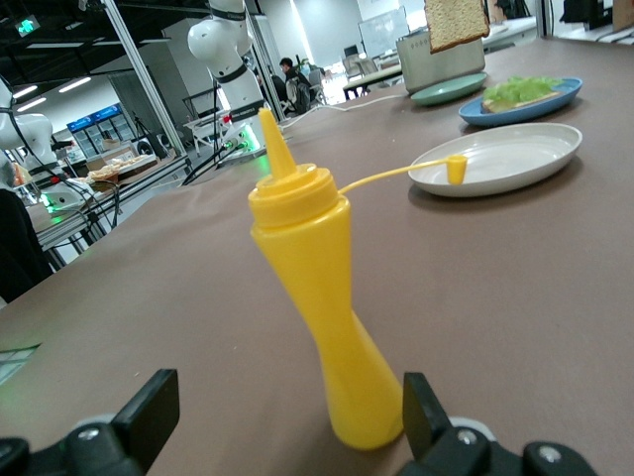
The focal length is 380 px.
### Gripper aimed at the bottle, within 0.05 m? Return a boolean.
False

